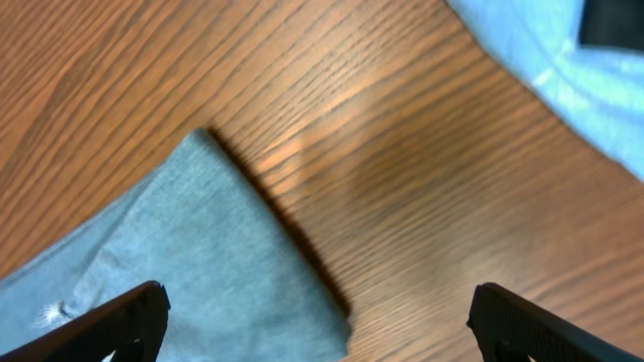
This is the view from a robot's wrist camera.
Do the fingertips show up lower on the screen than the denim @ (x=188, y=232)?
Yes.
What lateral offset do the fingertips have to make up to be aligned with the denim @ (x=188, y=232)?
The lateral move that lines the hand up with the denim @ (x=188, y=232) is 87 millimetres to the left.
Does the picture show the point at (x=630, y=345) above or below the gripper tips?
The point at (x=630, y=345) appears below the gripper tips in the picture.
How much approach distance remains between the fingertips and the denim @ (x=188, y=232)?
In the gripper's forward direction, the gap from the tips to the denim @ (x=188, y=232) measures 109 millimetres.
